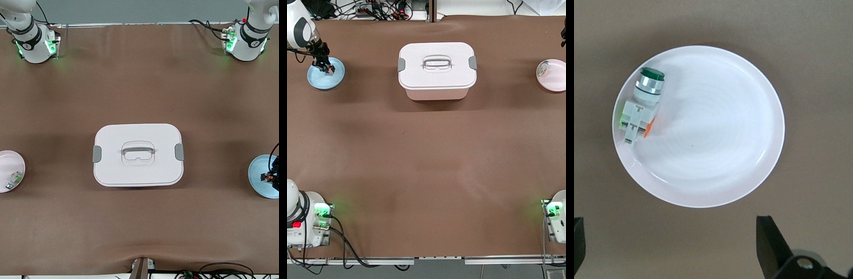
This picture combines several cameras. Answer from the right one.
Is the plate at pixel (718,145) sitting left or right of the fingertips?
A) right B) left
A)
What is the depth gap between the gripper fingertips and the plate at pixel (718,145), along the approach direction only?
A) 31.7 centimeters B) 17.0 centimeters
B)
